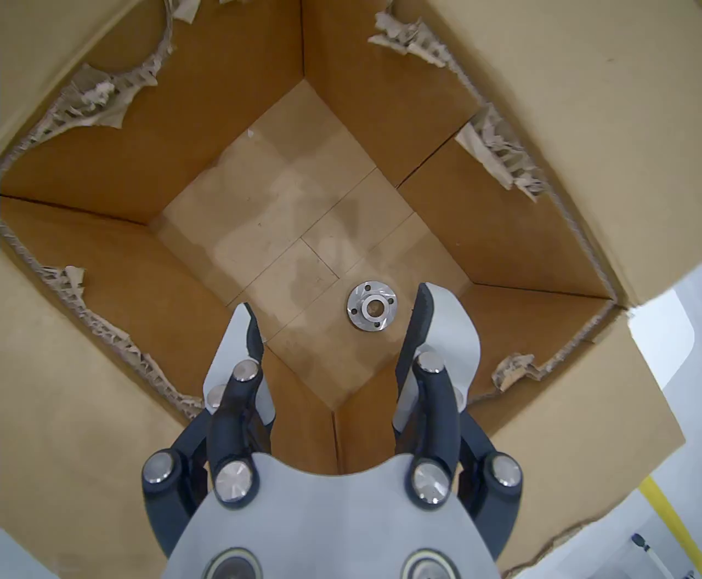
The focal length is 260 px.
the surface at <128, 48> to the surface at <222, 165> dist	5.9 in
the surface at <324, 361> ↔ the surface at <497, 282> distance	8.0 in
camera distance the surface at <222, 165> minus the surface at <128, 48>	5.9 in
camera-to-surface at <497, 282> distance	10.3 in
distance from camera to the surface at <324, 361>	12.2 in
camera depth of the surface at <217, 395>	3.2 in
